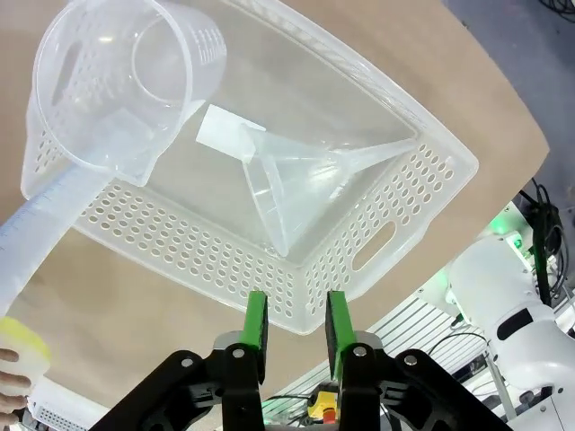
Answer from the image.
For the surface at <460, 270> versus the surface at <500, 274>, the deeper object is the surface at <460, 270>.
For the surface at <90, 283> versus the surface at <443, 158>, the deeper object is the surface at <90, 283>.
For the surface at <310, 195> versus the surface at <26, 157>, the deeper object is the surface at <310, 195>.
